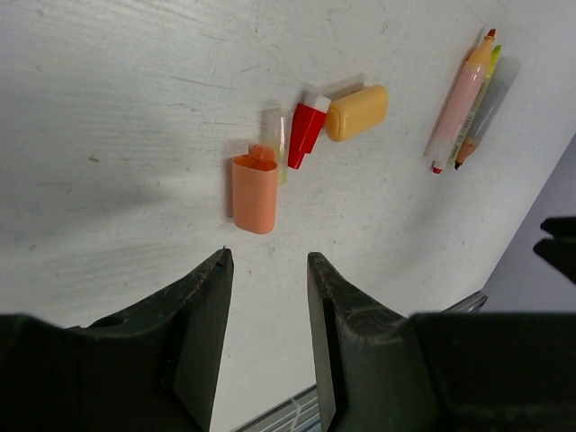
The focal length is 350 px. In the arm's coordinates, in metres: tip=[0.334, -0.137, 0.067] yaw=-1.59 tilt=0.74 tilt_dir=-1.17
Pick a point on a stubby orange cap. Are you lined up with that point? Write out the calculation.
Stubby orange cap: at (255, 193)
Going straight down, the gripper lands at: (205, 206)
Gap right in the image ≈ 0.019 m
Gap up in the image ≈ 0.008 m
Image right, in the arm's axes = (cos(yaw), sin(yaw)) = (cos(-1.59), sin(-1.59)) = (-0.019, -1.000)
Image up, in the arm's axes = (-sin(yaw), cos(yaw)) = (1.000, -0.019)
Move = gap right · image right + gap up · image up = 0.019 · (-0.019, -1.000) + 0.008 · (1.000, -0.019) = (0.008, -0.019) m
Goal = tip + move = (0.334, -0.137) + (0.008, -0.019) = (0.342, -0.156) m
Distance to move = √(0.008² + (-0.019)²) = 0.021 m
Lined up (within 0.02 m)? 0.021 ≥ 0.02, so no
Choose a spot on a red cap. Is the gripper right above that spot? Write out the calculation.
Red cap: at (304, 135)
Going straight down, the gripper lands at: (205, 206)
Gap right in the image ≈ 0.056 m
Gap up in the image ≈ 0.028 m
Image right, in the arm's axes = (cos(yaw), sin(yaw)) = (cos(-1.59), sin(-1.59)) = (-0.019, -1.000)
Image up, in the arm's axes = (-sin(yaw), cos(yaw)) = (1.000, -0.019)
Move = gap right · image right + gap up · image up = 0.056 · (-0.019, -1.000) + 0.028 · (1.000, -0.019) = (0.027, -0.057) m
Goal = tip + move = (0.334, -0.137) + (0.027, -0.057) = (0.361, -0.194) m
Distance to move = √(0.027² + (-0.057)²) = 0.063 m
Lined up (within 0.02 m)? 0.063 ≥ 0.02, so no
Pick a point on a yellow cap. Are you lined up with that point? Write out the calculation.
Yellow cap: at (356, 112)
Going straight down, the gripper lands at: (205, 206)
Gap right in the image ≈ 0.087 m
Gap up in the image ≈ 0.036 m
Image right, in the arm's axes = (cos(yaw), sin(yaw)) = (cos(-1.59), sin(-1.59)) = (-0.019, -1.000)
Image up, in the arm's axes = (-sin(yaw), cos(yaw)) = (1.000, -0.019)
Move = gap right · image right + gap up · image up = 0.087 · (-0.019, -1.000) + 0.036 · (1.000, -0.019) = (0.034, -0.088) m
Goal = tip + move = (0.334, -0.137) + (0.034, -0.088) = (0.368, -0.225) m
Distance to move = √(0.034² + (-0.088)²) = 0.094 m
Lined up (within 0.02 m)? 0.094 ≥ 0.02, so no
